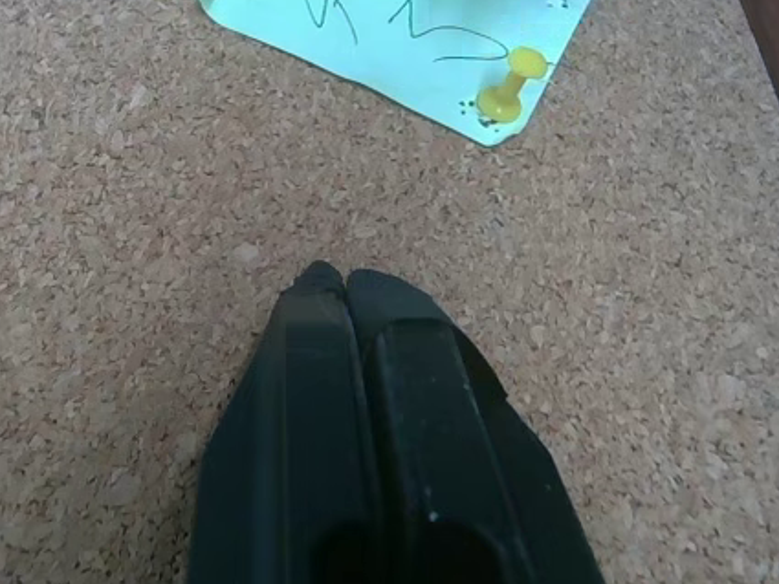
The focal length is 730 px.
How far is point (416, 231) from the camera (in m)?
0.114
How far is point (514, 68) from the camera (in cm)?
12.0
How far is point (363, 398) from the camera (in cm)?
7.0
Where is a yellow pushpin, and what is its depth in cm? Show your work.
Location: (499, 105)
Edge pixels: (487, 118), (539, 54)
Apparent size = sqrt((539 - 487)**2 + (118 - 54)**2) = 82 px
Real size ~ 1.4 cm
Depth = focal length * real size / apparent size = 730 * 1.4 / 82 = 12.5 cm
